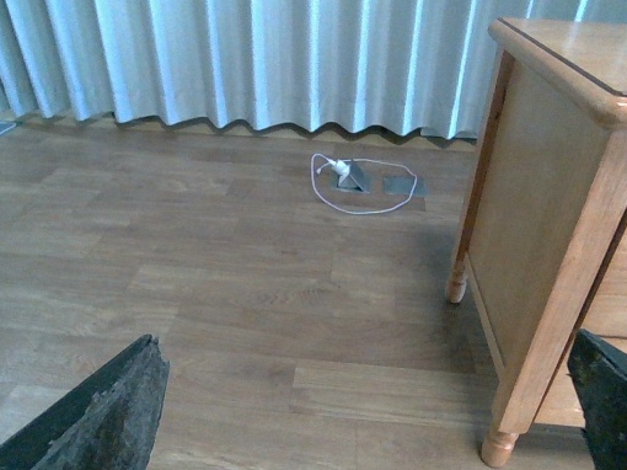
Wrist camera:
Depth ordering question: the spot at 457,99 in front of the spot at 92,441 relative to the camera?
nope
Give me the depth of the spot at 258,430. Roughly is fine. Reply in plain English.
Close to 72 cm.
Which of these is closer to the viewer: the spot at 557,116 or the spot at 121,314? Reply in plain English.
The nearer one is the spot at 557,116.
